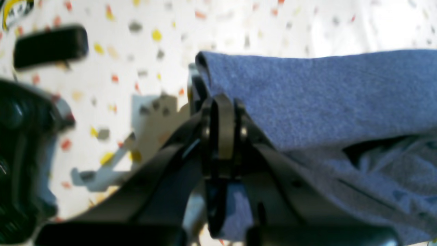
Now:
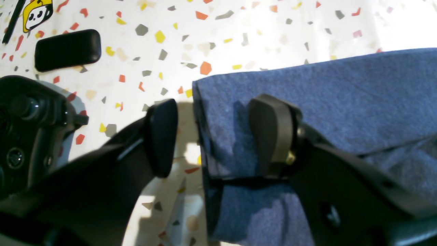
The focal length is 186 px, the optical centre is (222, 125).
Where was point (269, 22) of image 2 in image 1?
[270, 24]
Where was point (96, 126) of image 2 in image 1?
[86, 131]
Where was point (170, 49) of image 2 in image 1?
[168, 49]
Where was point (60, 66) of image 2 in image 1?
[40, 64]
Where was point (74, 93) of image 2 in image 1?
[58, 95]
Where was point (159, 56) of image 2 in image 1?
[157, 56]
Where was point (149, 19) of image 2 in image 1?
[143, 16]
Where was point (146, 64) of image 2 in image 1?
[141, 64]
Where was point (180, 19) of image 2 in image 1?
[178, 17]
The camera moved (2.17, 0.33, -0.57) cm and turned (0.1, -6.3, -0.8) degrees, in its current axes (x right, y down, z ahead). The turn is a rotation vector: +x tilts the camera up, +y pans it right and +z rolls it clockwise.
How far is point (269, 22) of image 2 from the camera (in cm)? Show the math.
In image 1: (270, 24)
Lens distortion: small
Without the rotation = (270, 24) rotated by (-0.1, 6.3, 0.8) degrees = (294, 22)
Parallax in x = 294 - 269 = 25 px
Pixels from centre = 294 - 222 = 72 px
Depth = (focal length × move right - pixels from centre × move ahead) / parallax = (186 × 2.17 - 72 × (-0.57)) / 25 = (403.62 - (-41.04)) / 25 = 444.66 / 25 = 17.8 cm
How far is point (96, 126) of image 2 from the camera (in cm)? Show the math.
In image 1: (86, 131)
Lens distortion: small
Without the rotation = (86, 131) rotated by (-0.1, 6.3, 0.8) degrees = (115, 129)
Parallax in x = 115 - 96 = 19 px
Pixels from centre = 115 - 222 = -107 px
Depth = (focal length × move right - pixels from centre × move ahead) / parallax = (186 × 2.17 - (-107) × (-0.57)) / 19 = (403.62 - 60.99) / 19 = 342.63 / 19 = 18.0 cm
